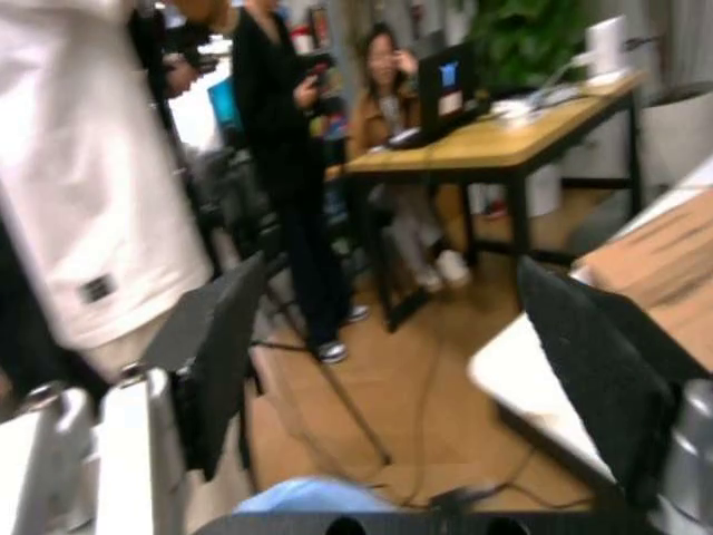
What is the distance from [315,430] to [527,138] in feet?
3.89

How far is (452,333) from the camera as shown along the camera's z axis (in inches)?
70.37

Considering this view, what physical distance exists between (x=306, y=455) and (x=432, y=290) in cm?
92.0

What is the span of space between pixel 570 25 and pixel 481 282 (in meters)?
1.27

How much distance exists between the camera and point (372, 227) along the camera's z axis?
1833 mm

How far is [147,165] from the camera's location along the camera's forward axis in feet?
2.11

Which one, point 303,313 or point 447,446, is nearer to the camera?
point 447,446

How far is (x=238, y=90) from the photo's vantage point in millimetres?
1549

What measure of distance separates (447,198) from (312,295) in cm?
135.8

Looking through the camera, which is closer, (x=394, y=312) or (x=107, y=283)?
(x=107, y=283)

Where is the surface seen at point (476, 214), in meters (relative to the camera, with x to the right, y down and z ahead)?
(0.953, -0.302, 2.824)

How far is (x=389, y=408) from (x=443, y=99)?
99.8cm

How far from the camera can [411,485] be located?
122.5 cm

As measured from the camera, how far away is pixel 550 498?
1045 millimetres

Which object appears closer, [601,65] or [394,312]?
[601,65]

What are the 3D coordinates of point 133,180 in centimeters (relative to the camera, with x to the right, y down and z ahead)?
(-38.9, -11.3, 62.7)

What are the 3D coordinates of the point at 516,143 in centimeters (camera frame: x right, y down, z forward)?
(48.4, -27.5, 107.6)

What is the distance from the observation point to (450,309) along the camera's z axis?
1.96 meters

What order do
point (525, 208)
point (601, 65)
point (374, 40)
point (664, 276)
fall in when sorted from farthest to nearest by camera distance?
1. point (374, 40)
2. point (601, 65)
3. point (525, 208)
4. point (664, 276)

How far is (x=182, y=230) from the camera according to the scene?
68.2 centimetres

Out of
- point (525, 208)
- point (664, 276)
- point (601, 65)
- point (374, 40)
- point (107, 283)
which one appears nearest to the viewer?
point (664, 276)

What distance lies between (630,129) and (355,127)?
1.24 metres

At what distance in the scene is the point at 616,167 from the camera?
2386mm
